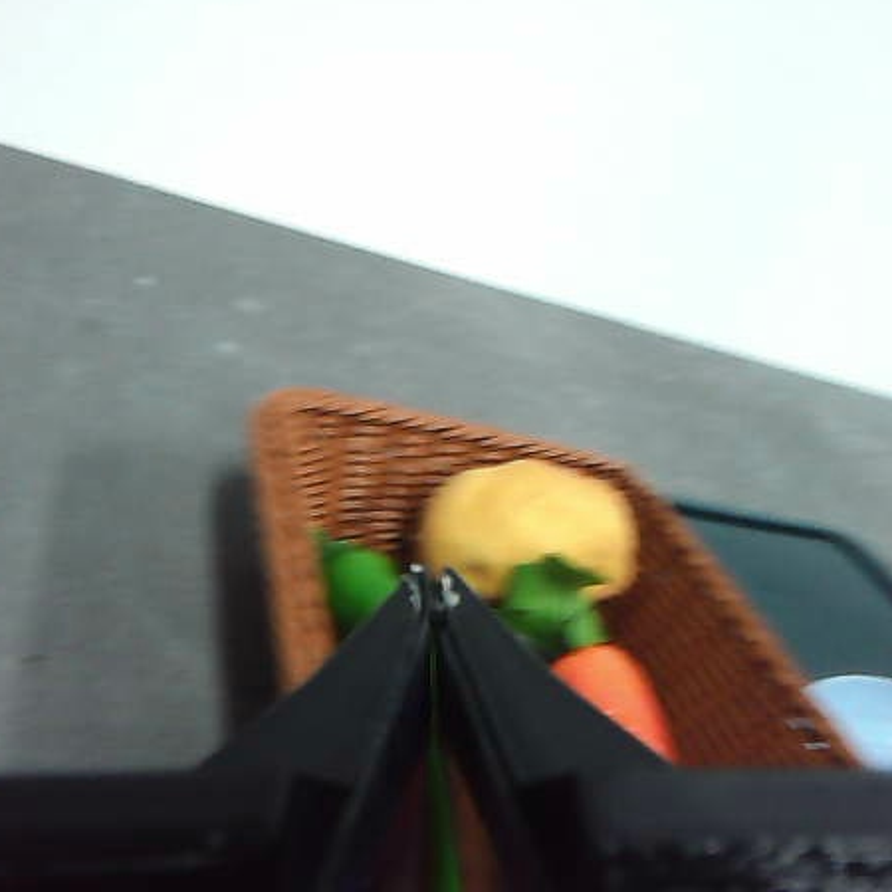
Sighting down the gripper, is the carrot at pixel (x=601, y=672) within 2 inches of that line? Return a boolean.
False

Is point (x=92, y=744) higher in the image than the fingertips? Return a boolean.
False

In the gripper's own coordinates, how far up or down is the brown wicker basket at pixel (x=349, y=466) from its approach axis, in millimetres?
82 millimetres down

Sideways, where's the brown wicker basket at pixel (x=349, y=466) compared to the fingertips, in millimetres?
36 millimetres left

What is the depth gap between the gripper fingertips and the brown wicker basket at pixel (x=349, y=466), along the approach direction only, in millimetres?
237 millimetres

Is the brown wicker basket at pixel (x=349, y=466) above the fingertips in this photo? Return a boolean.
True

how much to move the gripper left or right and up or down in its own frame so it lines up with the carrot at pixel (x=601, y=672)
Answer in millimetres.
56 millimetres right and 114 millimetres down

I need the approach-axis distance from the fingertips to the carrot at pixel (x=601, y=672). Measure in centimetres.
13.8 centimetres

